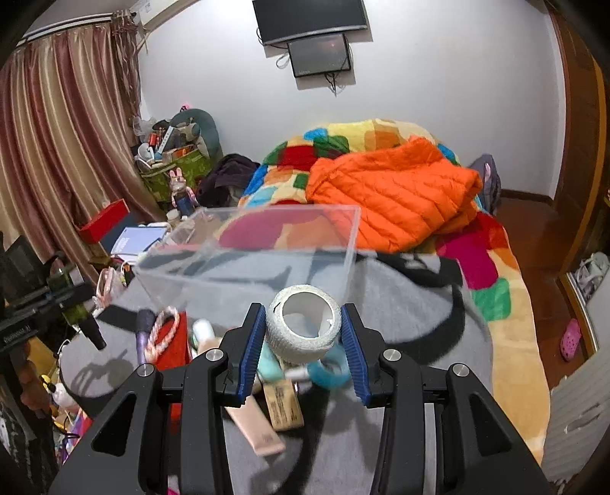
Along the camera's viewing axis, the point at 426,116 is 1.300 meters out.
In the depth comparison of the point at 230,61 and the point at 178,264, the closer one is the point at 178,264.
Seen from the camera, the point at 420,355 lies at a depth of 0.185 meters.
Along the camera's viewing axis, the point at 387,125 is 0.770 meters out.
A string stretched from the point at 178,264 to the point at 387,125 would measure 0.855 meters.
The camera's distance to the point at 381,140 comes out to 0.779 meters.
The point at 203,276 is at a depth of 0.342 meters.
